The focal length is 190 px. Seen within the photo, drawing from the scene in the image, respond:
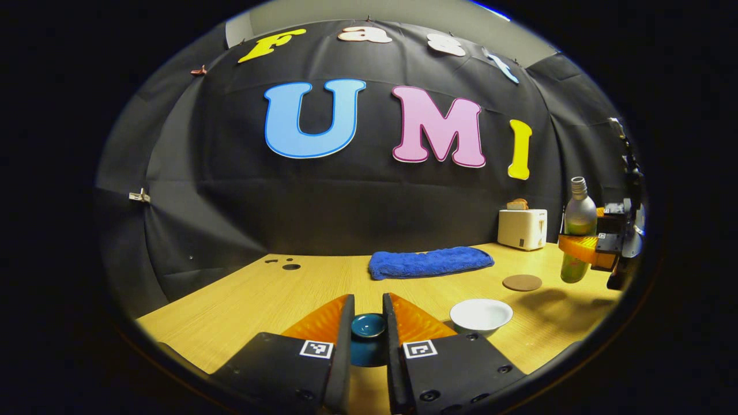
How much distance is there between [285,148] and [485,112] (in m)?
0.767

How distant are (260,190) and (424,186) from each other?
0.531 meters

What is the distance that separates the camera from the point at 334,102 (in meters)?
0.474

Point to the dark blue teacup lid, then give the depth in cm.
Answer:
(368,326), 10.2 cm

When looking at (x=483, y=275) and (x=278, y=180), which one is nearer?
(x=483, y=275)

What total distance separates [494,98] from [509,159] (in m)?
0.320

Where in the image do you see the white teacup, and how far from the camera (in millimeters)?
[481, 315], 160 millimeters

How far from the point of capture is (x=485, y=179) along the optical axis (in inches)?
23.75

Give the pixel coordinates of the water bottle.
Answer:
(578, 214)

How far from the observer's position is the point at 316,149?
1.645 ft

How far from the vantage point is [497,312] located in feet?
0.492

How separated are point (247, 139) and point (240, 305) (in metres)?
0.531

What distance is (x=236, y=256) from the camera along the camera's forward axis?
0.517 metres

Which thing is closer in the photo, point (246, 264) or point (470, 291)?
point (470, 291)

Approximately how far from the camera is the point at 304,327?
0.084 m

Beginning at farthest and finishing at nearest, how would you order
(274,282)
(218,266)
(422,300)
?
1. (218,266)
2. (274,282)
3. (422,300)

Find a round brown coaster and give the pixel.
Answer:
[522, 282]

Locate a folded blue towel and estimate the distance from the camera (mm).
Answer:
[429,262], 464 mm

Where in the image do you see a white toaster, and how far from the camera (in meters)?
(522,228), 0.508 meters

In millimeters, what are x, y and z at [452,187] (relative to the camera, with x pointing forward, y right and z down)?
(598, 299, -95)

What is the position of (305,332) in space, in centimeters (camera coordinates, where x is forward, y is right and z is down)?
(7.9, -3.5, 7.8)

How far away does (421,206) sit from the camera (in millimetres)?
601

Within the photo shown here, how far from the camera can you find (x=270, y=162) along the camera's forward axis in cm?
49.4
